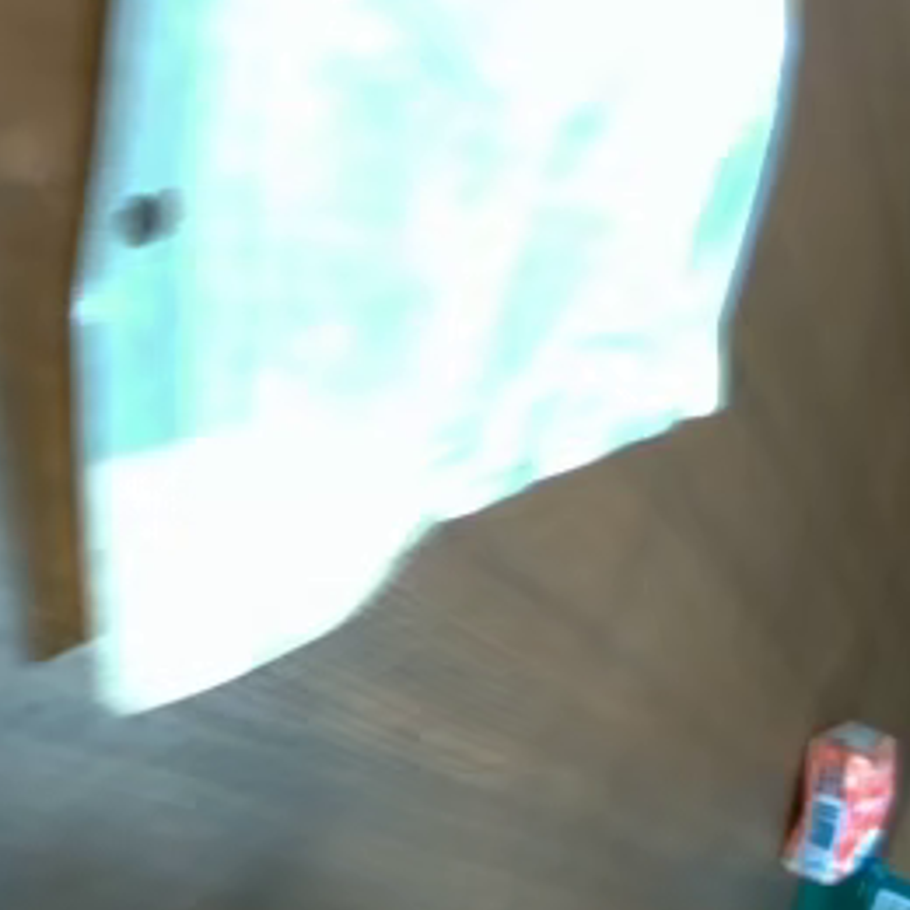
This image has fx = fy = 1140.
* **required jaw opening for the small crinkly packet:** 4 cm.
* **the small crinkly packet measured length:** 8 cm.
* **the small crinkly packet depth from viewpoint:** 55 cm.
